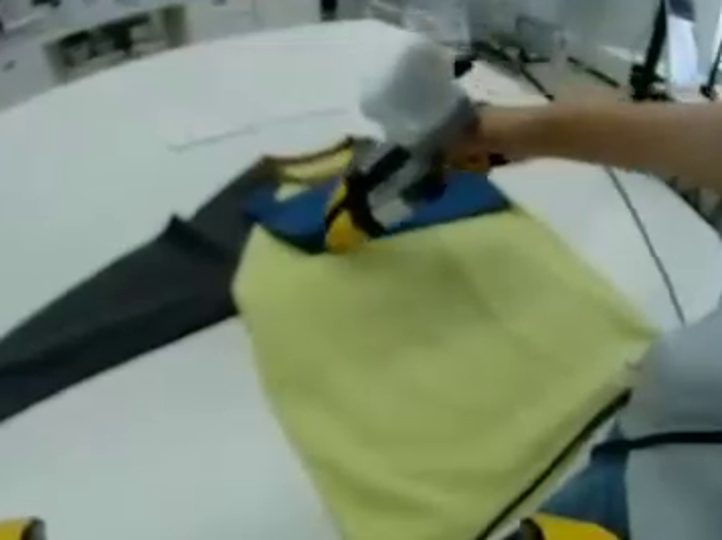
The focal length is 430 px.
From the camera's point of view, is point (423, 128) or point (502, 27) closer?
point (423, 128)

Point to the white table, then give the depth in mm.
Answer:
[21, 456], 226 mm

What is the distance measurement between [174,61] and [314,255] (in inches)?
30.56

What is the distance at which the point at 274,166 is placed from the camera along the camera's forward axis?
19.35 inches

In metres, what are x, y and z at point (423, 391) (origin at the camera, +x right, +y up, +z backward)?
(0.048, -0.087, -0.307)

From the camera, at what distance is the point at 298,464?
0.259 metres

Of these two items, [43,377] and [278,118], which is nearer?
[43,377]

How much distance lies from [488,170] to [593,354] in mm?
185

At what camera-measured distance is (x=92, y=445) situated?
246 mm

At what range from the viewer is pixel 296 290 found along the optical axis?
0.365m

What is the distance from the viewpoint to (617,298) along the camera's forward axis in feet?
1.324

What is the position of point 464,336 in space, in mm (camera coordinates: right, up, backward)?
(86, -52, -347)

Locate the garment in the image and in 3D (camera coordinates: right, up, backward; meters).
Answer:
(423, 334), at (0.051, -0.051, -0.344)

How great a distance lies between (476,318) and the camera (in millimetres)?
363

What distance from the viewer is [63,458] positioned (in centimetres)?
23.4

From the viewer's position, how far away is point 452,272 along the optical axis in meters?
0.400

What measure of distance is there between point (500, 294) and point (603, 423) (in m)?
0.150

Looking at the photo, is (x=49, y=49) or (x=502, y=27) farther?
(x=502, y=27)

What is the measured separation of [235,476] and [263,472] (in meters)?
0.019
